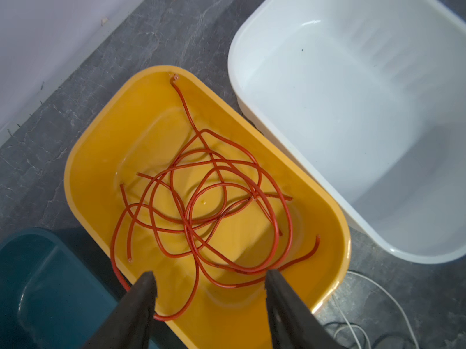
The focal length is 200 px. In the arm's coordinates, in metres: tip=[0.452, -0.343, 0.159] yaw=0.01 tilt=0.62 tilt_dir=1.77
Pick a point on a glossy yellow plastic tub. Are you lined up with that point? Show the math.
Glossy yellow plastic tub: at (136, 136)
Where the gripper would land if lowered vertically: (219, 236)
Gap right in the picture ≈ -0.100 m
Gap up in the picture ≈ 0.111 m
Picture right, in the arm's axes = (cos(yaw), sin(yaw)) = (cos(0.01), sin(0.01)) = (1.000, 0.010)
Picture up, in the arm's axes = (-sin(yaw), cos(yaw)) = (-0.010, 1.000)
Move = gap right * picture right + gap up * picture up = -0.100 * (1.000, 0.010) + 0.111 * (-0.010, 1.000) = (-0.101, 0.110) m
New position = tip + move = (0.452, -0.343) + (-0.101, 0.110) = (0.351, -0.233) m
Distance to move = sqrt((-0.101)^2 + 0.110^2) = 0.149 m
Lined up (within 0.02 m)? 0.149 >= 0.02, so no
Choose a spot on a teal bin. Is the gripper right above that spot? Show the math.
Teal bin: at (42, 293)
Where the gripper would land if lowered vertically: (219, 236)
Gap right in the picture ≈ -0.226 m
Gap up in the picture ≈ -0.072 m
Picture right, in the arm's axes = (cos(yaw), sin(yaw)) = (cos(0.01), sin(0.01)) = (1.000, 0.010)
Picture up, in the arm's axes = (-sin(yaw), cos(yaw)) = (-0.010, 1.000)
Move = gap right * picture right + gap up * picture up = -0.226 * (1.000, 0.010) + (-0.072) * (-0.010, 1.000) = (-0.225, -0.074) m
New position = tip + move = (0.452, -0.343) + (-0.225, -0.074) = (0.227, -0.417) m
Distance to move = sqrt((-0.225)^2 + (-0.074)^2) = 0.237 m
Lined up (within 0.02 m)? 0.237 >= 0.02, so no
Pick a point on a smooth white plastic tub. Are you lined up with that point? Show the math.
Smooth white plastic tub: at (357, 78)
Where the gripper would land if lowered vertically: (219, 236)
Gap right in the picture ≈ 0.159 m
Gap up in the picture ≈ 0.166 m
Picture right, in the arm's axes = (cos(yaw), sin(yaw)) = (cos(0.01), sin(0.01)) = (1.000, 0.010)
Picture up, in the arm's axes = (-sin(yaw), cos(yaw)) = (-0.010, 1.000)
Move = gap right * picture right + gap up * picture up = 0.159 * (1.000, 0.010) + 0.166 * (-0.010, 1.000) = (0.157, 0.168) m
New position = tip + move = (0.452, -0.343) + (0.157, 0.168) = (0.609, -0.175) m
Distance to move = sqrt(0.157^2 + 0.168^2) = 0.230 m
Lined up (within 0.02 m)? 0.230 >= 0.02, so no
